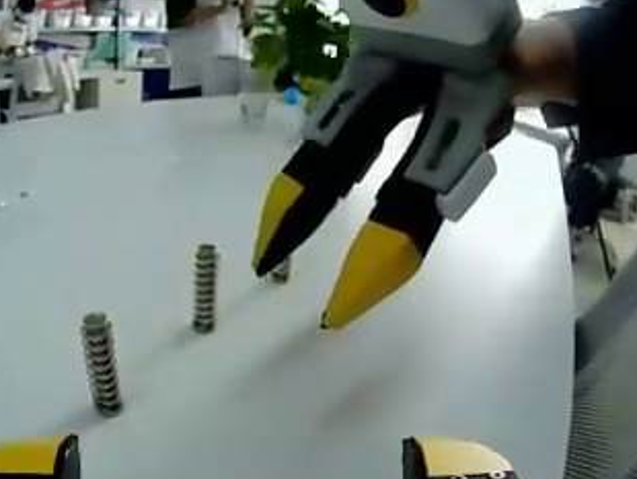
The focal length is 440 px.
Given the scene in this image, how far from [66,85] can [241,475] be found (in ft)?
8.31

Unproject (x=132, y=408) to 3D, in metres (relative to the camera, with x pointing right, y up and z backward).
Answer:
(-0.094, -0.089, -0.199)

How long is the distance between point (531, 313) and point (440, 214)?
25.3 cm

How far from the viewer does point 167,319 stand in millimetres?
277

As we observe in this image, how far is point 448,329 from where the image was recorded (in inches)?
12.67

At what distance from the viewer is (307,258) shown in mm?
399

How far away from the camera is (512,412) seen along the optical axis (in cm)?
24.4

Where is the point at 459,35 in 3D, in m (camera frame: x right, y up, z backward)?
(0.061, 0.081, -0.156)

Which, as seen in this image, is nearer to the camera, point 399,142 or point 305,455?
point 305,455

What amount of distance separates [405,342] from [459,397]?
0.06 metres

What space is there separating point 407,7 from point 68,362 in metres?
0.26

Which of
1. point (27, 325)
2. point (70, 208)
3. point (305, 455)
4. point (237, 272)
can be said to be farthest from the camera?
point (70, 208)

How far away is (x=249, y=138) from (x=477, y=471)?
818mm

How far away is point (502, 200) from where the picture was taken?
0.71 metres

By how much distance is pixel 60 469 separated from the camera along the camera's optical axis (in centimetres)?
7.3

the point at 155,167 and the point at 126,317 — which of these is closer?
the point at 126,317

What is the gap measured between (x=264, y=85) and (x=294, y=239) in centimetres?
78.9

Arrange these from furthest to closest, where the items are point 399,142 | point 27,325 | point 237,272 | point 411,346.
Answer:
point 399,142 > point 237,272 > point 411,346 > point 27,325

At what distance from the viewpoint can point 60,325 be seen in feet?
0.80

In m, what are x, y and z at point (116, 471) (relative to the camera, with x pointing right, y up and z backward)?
(-0.087, -0.107, -0.160)

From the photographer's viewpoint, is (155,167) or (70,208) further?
(155,167)

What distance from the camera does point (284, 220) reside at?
0.650 ft

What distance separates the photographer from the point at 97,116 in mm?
964
